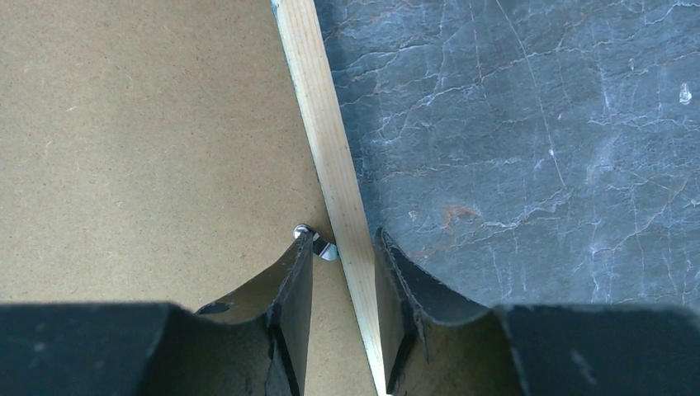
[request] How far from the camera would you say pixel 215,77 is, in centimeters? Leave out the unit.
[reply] 14.3
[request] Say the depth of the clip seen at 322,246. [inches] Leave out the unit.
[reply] 6.4
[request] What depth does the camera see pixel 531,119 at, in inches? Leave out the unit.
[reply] 6.5
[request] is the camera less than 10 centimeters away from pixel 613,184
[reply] No
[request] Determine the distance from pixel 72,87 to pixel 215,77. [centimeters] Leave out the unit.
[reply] 5.5
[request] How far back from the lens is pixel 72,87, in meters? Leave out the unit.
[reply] 0.138
